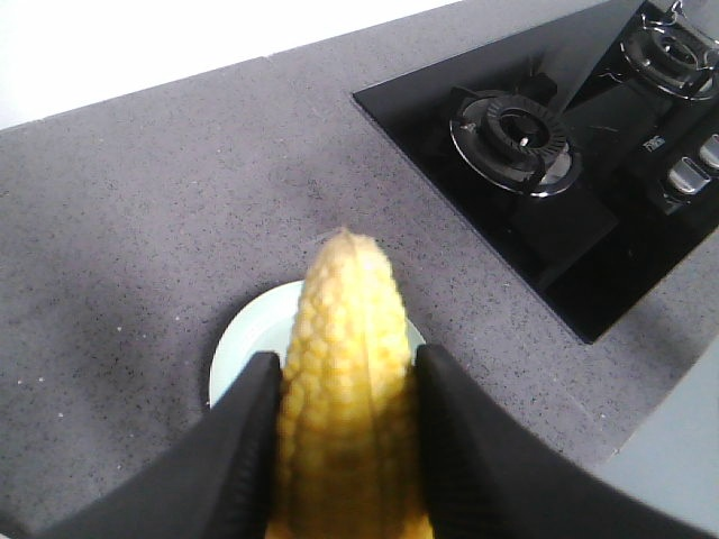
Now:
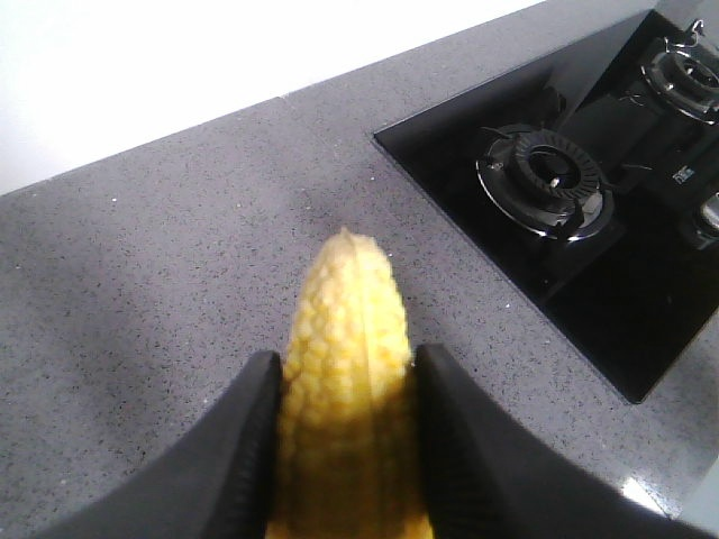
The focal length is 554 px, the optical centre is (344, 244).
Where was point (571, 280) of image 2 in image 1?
[534, 231]
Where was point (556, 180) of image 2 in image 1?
[525, 139]
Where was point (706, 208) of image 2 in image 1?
[672, 172]
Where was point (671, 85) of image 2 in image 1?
[648, 62]
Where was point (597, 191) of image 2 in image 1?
[565, 153]
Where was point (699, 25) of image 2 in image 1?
[678, 5]
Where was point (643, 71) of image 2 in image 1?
[622, 48]
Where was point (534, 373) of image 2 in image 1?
[492, 312]
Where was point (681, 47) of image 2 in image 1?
[658, 25]
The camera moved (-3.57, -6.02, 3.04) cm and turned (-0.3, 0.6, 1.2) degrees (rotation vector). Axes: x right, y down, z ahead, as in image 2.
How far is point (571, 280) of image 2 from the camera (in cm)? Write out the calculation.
In image 1: (534, 231)
Lens distortion: small
Corrected for the turn = (534, 231) rotated by (0.3, -0.6, -1.2) degrees = (527, 224)
Shift in y = 224 − 280 = -56 px
Pixels from centre = 224 − 244 = -20 px
Depth = (focal length × move down − pixels from centre × move ahead) / shift = (554 × (-6.02) − (-20) × 3.04) / (-56) = (-3335.08 − (-60.8)) / (-56) = -3274.28 / (-56) = 58.5 cm
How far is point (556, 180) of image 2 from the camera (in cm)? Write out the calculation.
In image 1: (525, 139)
Lens distortion: small
Corrected for the turn = (525, 139) rotated by (0.3, -0.6, -1.2) degrees = (517, 133)
Shift in y = 133 − 180 = -47 px
Pixels from centre = 133 − 244 = -111 px
Depth = (focal length × move down − pixels from centre × move ahead) / shift = (554 × (-6.02) − (-111) × 3.04) / (-47) = (-3335.08 − (-337.44)) / (-47) = -2997.64 / (-47) = 63.8 cm
